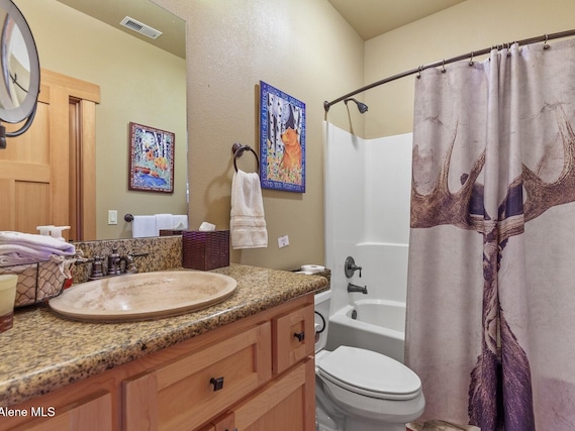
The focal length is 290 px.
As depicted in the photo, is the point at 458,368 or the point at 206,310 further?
the point at 458,368

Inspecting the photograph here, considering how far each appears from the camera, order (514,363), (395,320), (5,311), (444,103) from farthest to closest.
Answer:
(395,320) → (444,103) → (514,363) → (5,311)

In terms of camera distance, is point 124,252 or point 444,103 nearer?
point 124,252

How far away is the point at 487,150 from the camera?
58.2 inches

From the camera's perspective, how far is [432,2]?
2179mm

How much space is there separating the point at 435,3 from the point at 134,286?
268 centimetres

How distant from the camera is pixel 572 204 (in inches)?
54.7

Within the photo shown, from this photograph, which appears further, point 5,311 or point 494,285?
point 494,285

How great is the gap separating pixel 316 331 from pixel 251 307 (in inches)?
38.3

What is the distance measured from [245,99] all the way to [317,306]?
116 centimetres

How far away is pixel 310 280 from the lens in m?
0.92

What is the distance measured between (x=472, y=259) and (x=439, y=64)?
1081 mm

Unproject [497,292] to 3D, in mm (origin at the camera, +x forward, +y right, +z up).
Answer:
(1448, 995, -366)

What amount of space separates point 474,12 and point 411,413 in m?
2.56

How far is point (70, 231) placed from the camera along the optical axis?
0.89 m

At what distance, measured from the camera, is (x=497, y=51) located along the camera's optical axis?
1528 mm

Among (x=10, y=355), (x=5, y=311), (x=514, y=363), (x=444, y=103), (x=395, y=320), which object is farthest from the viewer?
(x=395, y=320)

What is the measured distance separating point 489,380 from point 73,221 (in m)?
1.90

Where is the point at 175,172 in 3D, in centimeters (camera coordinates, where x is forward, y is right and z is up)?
(116, -45, 17)

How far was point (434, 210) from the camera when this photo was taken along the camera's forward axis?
1.62 meters

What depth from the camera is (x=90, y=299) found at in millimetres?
761

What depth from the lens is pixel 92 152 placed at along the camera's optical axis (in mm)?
941

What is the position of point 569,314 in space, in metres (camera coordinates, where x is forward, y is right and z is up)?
(1.40, 1.28, -0.45)
